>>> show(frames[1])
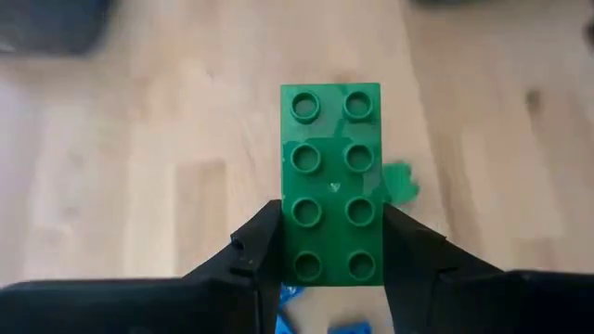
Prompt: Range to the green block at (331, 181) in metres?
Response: 0.099

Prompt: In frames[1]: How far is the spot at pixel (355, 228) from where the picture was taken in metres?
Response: 0.098

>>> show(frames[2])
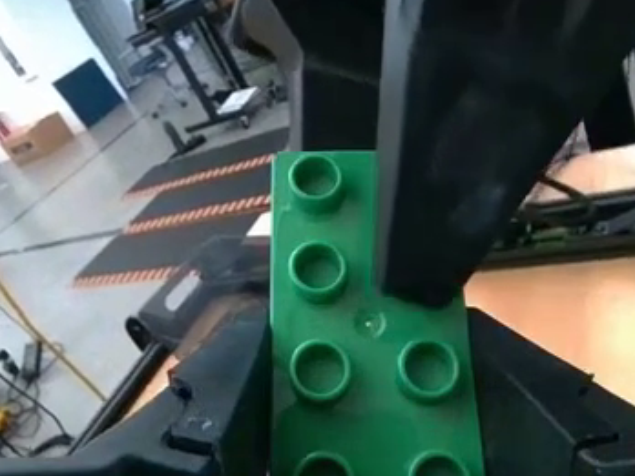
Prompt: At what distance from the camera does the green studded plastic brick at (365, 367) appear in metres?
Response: 0.087

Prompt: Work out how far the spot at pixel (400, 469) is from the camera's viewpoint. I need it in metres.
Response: 0.082

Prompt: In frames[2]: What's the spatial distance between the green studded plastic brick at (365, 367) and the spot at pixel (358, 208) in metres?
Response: 0.028

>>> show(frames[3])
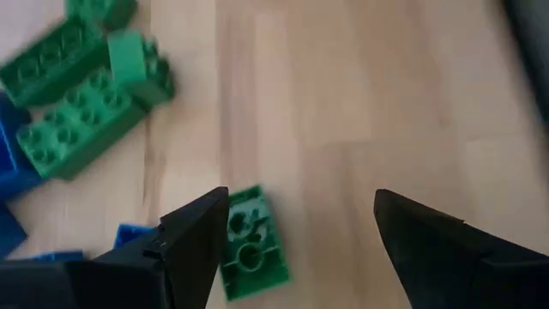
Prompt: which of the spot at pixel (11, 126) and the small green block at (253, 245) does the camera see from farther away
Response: spot at pixel (11, 126)

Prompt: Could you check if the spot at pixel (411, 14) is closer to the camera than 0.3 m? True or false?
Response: true

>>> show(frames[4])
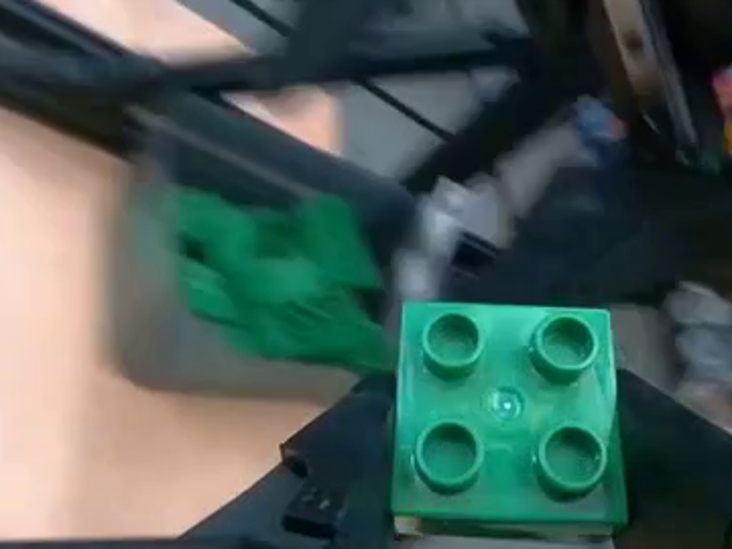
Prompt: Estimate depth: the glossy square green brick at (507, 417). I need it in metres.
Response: 0.090

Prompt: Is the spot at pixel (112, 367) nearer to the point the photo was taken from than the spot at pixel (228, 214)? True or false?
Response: true

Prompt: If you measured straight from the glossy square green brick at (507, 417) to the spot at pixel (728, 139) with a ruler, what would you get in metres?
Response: 0.114

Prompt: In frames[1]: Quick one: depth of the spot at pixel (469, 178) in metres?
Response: 0.258

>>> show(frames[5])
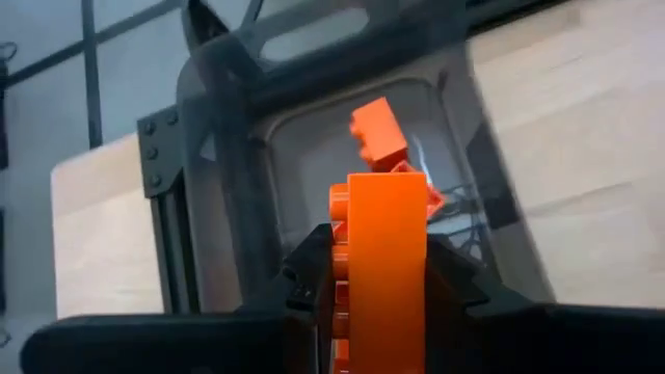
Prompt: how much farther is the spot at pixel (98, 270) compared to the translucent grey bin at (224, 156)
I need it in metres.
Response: 0.035

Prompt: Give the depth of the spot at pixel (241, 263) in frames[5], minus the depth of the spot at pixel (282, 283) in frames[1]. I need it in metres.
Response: 0.116

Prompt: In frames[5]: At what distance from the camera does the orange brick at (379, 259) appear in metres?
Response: 0.082

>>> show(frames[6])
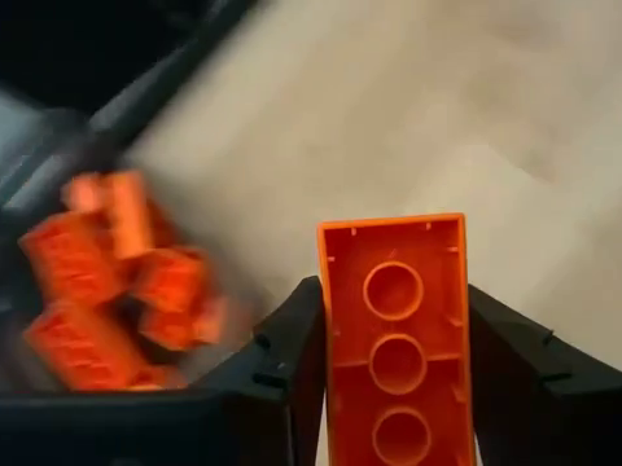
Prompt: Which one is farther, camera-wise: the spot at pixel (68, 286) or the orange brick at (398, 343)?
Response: spot at pixel (68, 286)

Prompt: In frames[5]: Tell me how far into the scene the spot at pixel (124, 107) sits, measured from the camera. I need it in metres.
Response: 1.444

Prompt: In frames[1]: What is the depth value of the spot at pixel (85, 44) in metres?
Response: 0.312

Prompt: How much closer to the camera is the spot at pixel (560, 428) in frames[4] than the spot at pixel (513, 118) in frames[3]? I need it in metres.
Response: 0.079

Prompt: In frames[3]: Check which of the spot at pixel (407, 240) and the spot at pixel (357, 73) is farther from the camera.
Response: spot at pixel (357, 73)

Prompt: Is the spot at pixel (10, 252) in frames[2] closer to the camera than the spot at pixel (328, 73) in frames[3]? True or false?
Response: false

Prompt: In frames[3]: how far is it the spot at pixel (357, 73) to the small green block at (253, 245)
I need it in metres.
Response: 0.123

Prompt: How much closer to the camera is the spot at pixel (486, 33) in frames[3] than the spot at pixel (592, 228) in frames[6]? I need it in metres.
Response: 0.054

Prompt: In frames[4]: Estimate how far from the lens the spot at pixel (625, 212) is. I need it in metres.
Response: 0.151

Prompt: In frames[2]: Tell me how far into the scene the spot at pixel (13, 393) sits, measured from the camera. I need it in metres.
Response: 2.625

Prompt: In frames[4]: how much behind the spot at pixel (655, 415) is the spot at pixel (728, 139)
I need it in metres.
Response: 0.079

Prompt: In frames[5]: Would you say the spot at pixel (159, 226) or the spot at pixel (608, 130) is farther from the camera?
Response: spot at pixel (159, 226)

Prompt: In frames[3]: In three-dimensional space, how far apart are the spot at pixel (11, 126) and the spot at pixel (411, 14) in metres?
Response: 0.261

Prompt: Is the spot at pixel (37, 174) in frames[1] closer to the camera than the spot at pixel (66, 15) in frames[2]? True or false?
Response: true

